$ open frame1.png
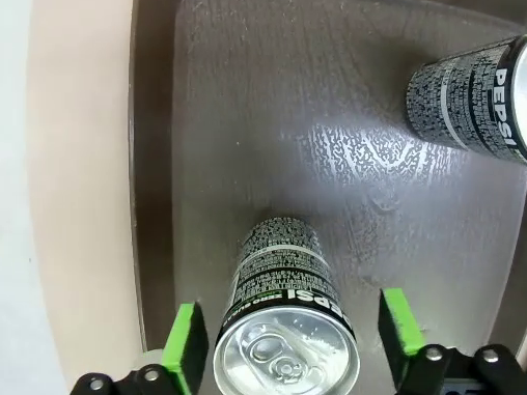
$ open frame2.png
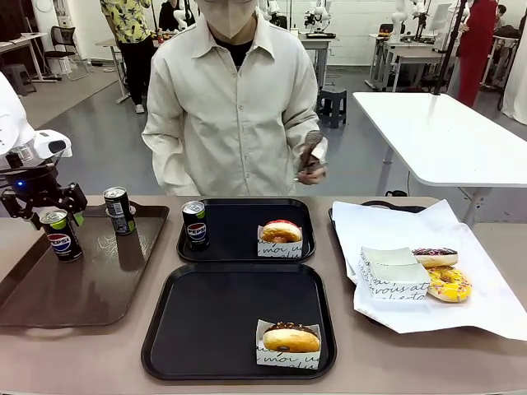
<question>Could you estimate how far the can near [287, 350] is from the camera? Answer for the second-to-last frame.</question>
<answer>12.2 centimetres</answer>
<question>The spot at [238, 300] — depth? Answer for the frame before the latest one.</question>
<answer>13.6 centimetres</answer>
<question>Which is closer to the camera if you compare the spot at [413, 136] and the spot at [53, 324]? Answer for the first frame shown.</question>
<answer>the spot at [413, 136]</answer>
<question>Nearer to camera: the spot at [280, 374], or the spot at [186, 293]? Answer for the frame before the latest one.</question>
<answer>the spot at [280, 374]</answer>
